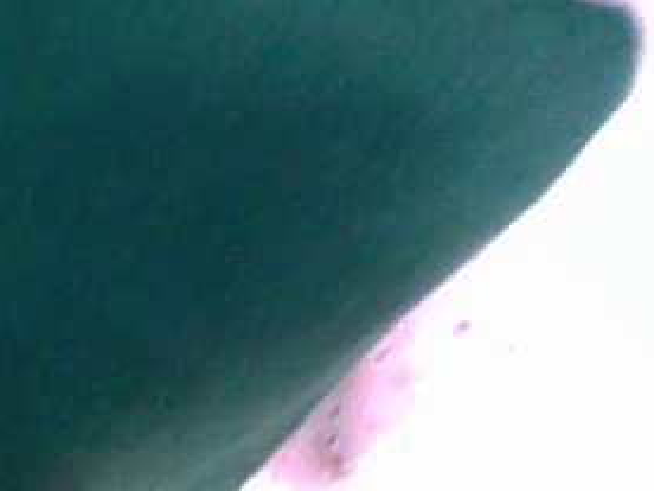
dist the spot at (479, 314) to the spot at (77, 463)? Answer in inches.
Answer: roughly 1.7 inches
Let me know whether the spot at (584, 371) is farther from the camera than 2 inches.
Answer: Yep.
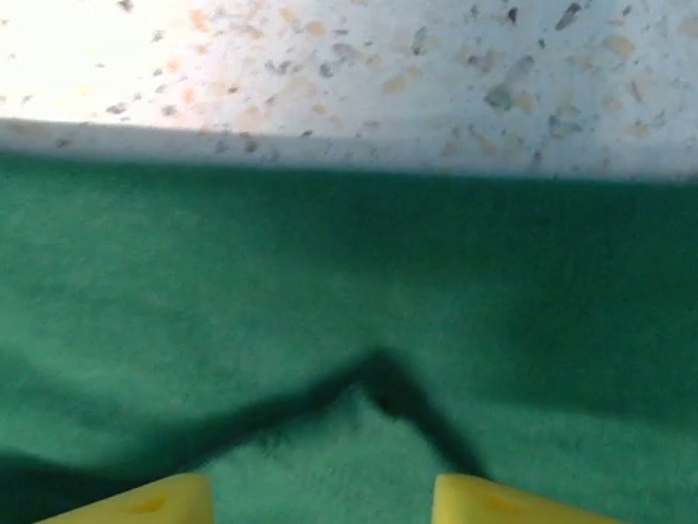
dist the spot at (674, 131) to the spot at (670, 257)? Answer in inches.
Answer: roughly 0.7 inches
Let me know whether the spot at (674, 131) is farther from the camera than 2 inches.
Answer: Yep.
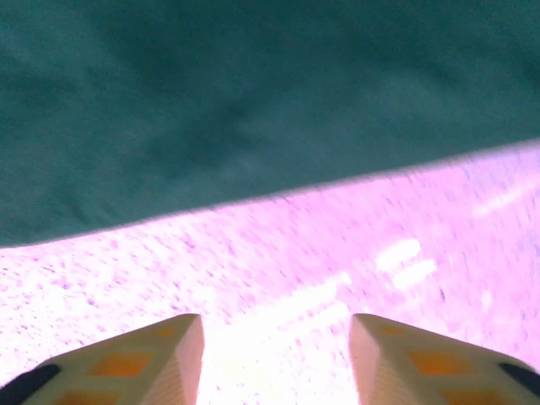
dist the spot at (62, 286) to the spot at (274, 354)? Answer in inches.
Answer: roughly 5.4 inches
Let me know whether the spot at (62, 286) is farther from the camera than 10 inches.
Answer: Nope.
